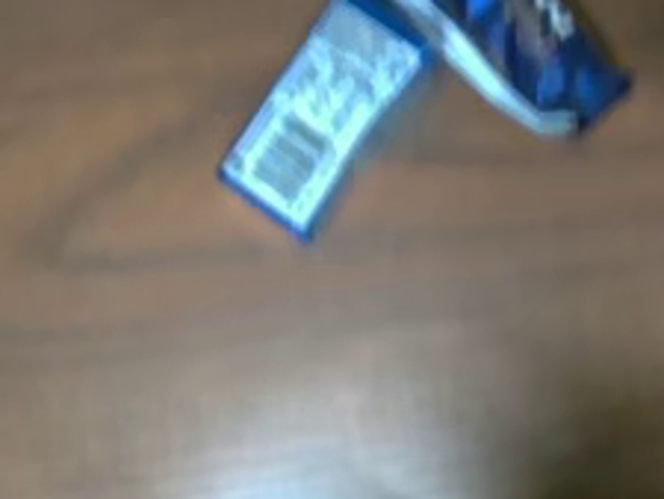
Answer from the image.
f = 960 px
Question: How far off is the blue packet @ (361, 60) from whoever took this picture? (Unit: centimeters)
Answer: Maybe 30.8 centimeters.

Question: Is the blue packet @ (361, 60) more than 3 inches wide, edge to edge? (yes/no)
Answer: no

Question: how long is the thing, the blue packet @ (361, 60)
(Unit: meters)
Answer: 0.075 meters.

